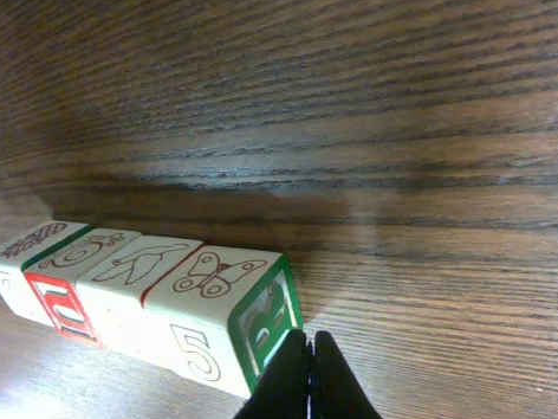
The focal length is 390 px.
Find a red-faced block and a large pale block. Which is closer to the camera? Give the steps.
Red-faced block: at (52, 275), depth ≈ 12.4 cm
Large pale block: at (222, 305), depth ≈ 9.6 cm
Compare the depths: 9.6 < 12.4
Answer: large pale block
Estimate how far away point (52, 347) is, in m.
0.249
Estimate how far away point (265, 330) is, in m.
0.105
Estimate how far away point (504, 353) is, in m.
0.095
